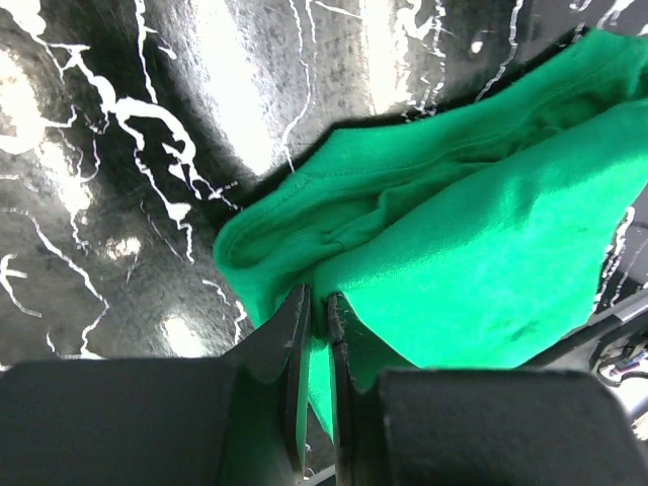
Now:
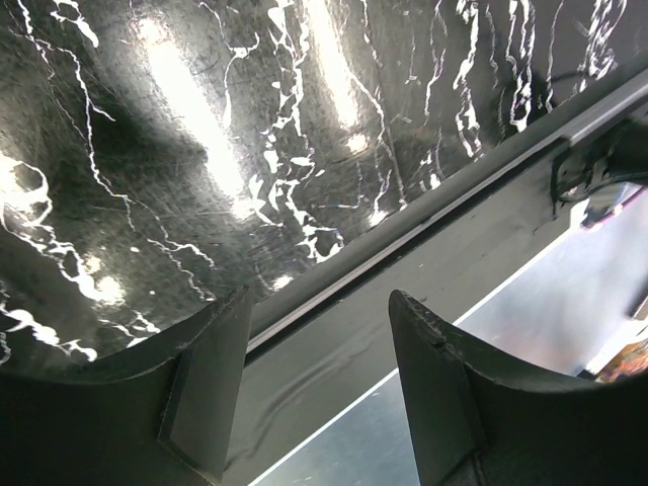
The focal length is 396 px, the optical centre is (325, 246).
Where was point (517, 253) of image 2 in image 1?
hidden
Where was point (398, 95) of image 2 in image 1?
hidden
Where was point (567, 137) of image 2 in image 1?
[619, 317]
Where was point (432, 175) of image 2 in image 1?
hidden
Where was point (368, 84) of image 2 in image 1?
hidden
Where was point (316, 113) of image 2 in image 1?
hidden
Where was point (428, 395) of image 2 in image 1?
on the gripper
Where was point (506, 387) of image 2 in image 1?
on the gripper
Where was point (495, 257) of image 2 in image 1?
hidden
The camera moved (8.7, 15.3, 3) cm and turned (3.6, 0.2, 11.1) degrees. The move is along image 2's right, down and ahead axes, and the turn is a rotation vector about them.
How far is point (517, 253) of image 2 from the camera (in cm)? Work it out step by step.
Match in image 1: hidden, so can't triangulate
Depth by eye ≈ 42.3 cm
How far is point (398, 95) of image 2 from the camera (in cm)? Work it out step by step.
Match in image 1: hidden, so can't triangulate
Depth by eye ≈ 26.6 cm
